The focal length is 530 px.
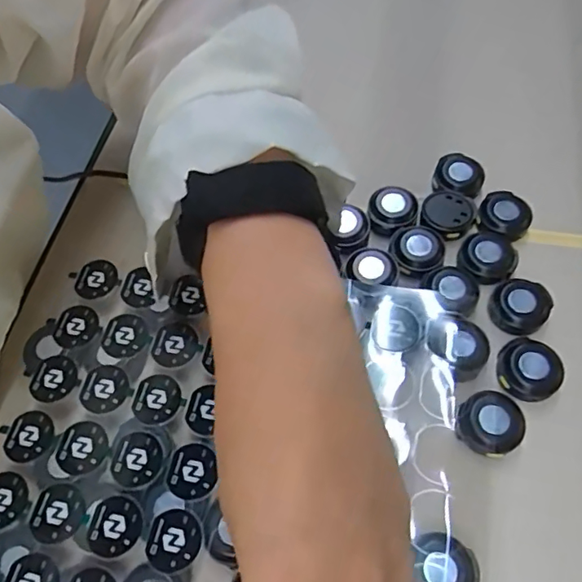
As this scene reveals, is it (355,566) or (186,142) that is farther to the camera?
(186,142)

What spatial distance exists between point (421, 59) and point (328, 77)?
0.126 meters

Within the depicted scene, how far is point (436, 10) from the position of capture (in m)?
0.504

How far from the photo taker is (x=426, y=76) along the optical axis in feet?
2.032

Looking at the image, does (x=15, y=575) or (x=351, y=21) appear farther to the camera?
(x=351, y=21)

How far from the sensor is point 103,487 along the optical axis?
0.242 metres

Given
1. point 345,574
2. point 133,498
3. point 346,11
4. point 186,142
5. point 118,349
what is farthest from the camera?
point 346,11

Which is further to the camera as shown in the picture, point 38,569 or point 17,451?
point 17,451

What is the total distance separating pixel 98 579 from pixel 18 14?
231 mm

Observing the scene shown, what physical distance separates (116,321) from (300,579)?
0.168 m

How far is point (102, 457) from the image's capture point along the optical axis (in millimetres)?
248

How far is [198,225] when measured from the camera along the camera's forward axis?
200 mm

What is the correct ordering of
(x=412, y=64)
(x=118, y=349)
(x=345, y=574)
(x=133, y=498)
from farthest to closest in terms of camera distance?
(x=412, y=64) > (x=118, y=349) > (x=133, y=498) > (x=345, y=574)

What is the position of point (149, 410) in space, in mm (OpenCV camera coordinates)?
(-68, 58, 257)

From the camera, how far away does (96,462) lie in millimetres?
247

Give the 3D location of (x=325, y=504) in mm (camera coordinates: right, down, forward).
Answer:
(11, 66, 165)

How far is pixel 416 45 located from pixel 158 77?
16.56 inches

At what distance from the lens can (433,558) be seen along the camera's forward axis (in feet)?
0.726

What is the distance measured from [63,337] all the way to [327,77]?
1.701 feet

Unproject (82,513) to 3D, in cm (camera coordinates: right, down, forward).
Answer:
(-9.3, 9.9, 23.7)

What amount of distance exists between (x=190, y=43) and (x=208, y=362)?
0.148 m

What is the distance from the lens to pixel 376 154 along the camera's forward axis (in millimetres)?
777

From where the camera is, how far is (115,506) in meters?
0.237
